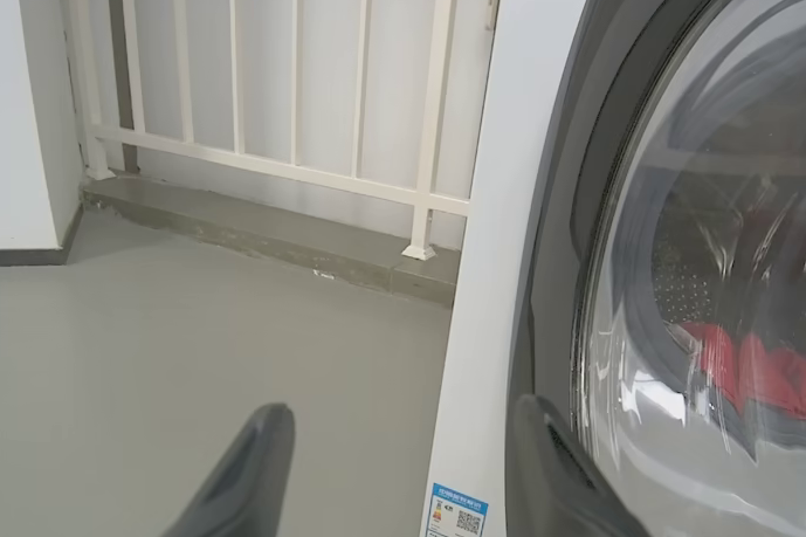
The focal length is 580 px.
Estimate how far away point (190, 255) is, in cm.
122.0
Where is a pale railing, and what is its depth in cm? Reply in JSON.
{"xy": [294, 60], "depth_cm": 115.5}
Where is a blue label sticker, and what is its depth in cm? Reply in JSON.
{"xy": [456, 523], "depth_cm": 60.7}
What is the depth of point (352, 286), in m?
1.208
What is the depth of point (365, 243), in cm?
126.3
